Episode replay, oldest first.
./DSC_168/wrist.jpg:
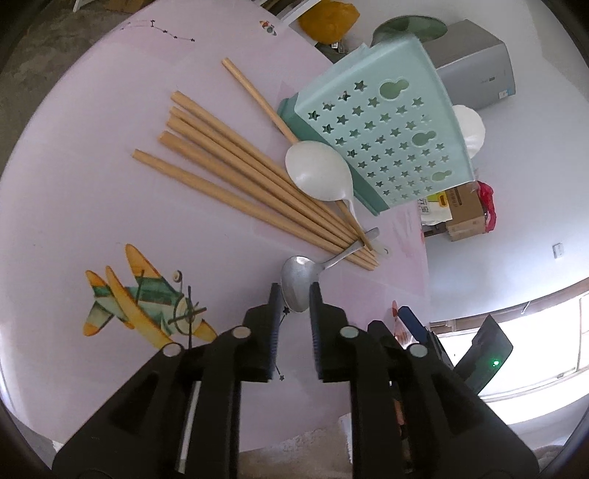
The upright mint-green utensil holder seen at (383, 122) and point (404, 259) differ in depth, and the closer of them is the upright mint-green utensil holder seen at (383, 122).
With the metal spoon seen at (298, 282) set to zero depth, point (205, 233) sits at -3.6 centimeters.
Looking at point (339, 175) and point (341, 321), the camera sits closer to point (341, 321).
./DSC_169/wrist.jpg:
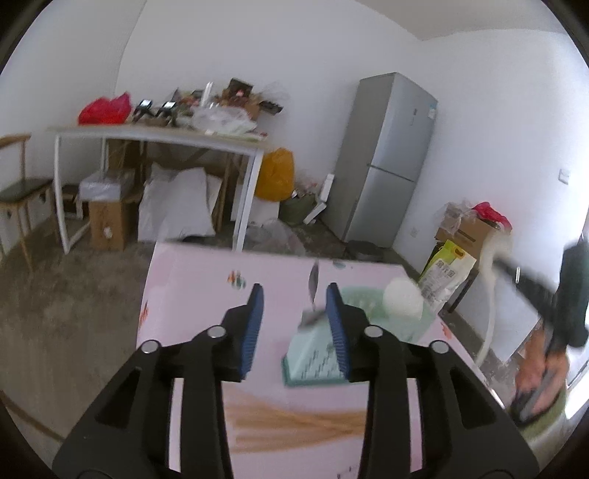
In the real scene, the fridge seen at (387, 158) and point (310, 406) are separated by 187.6 centimeters, point to point.
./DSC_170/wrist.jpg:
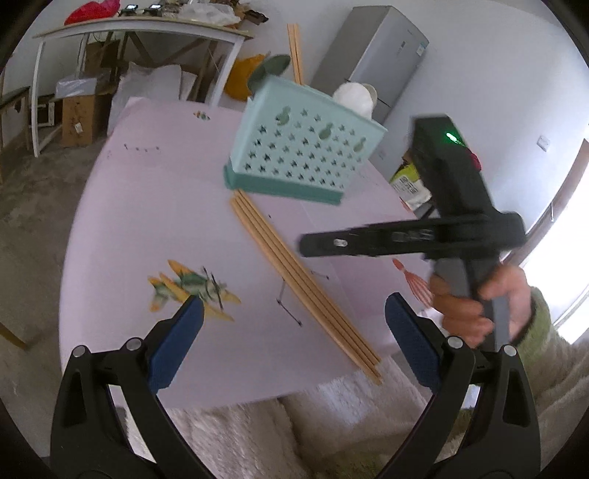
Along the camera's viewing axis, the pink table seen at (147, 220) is 17.4 centimeters out.
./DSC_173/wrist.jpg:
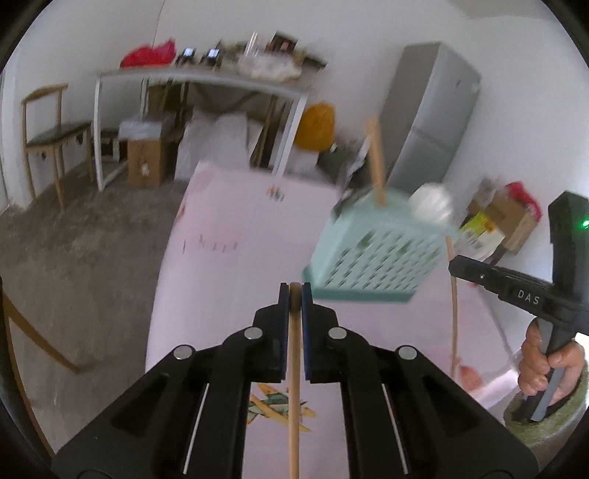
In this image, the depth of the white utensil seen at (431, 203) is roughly 23.9 centimeters.
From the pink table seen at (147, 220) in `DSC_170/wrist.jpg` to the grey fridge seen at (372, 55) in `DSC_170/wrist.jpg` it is 201.1 centimeters.
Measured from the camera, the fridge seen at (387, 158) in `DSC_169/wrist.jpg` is 171.9 centimeters away.
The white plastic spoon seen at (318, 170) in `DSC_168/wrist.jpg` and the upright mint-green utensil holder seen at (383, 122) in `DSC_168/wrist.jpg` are 7.2 centimeters apart.
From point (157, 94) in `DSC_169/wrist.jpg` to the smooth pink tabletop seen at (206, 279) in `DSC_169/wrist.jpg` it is 200.1 centimeters.
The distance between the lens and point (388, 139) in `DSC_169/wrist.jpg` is 164.9 centimeters.
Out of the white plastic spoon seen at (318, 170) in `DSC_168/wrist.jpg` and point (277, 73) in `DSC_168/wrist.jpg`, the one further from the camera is point (277, 73) in `DSC_168/wrist.jpg`.
